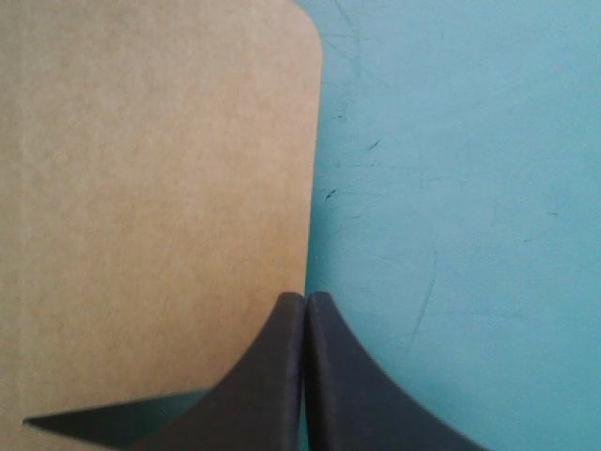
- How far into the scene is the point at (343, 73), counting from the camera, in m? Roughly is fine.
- 0.22 m.
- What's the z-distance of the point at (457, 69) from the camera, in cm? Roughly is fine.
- 22 cm.
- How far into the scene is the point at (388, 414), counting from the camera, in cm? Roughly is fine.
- 7 cm.
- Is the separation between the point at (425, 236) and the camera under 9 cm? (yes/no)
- No.
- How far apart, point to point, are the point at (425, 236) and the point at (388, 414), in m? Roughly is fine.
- 0.14 m.
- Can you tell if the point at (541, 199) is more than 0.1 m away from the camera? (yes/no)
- Yes.
